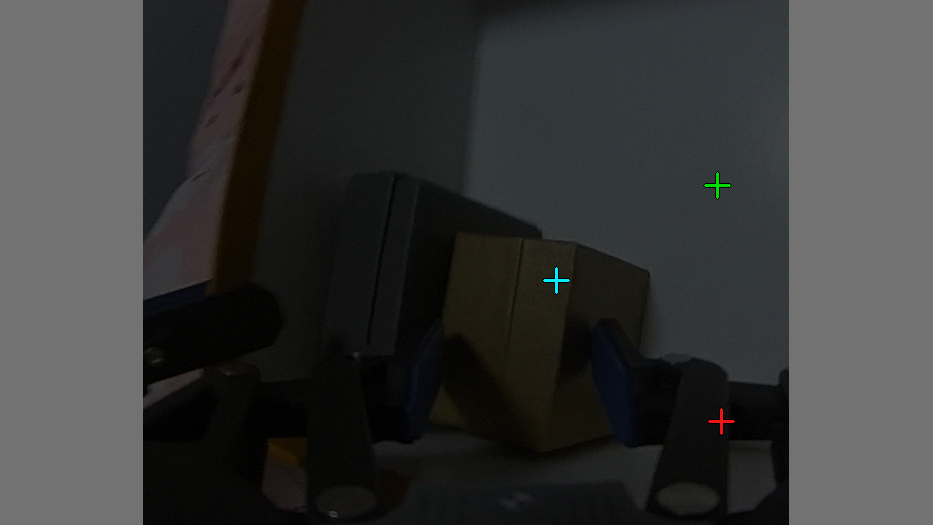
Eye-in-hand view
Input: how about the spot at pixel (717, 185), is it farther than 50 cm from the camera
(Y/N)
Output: N.
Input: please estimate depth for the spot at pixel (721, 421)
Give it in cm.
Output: 7.5 cm.
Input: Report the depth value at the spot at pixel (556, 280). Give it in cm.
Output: 14.4 cm.
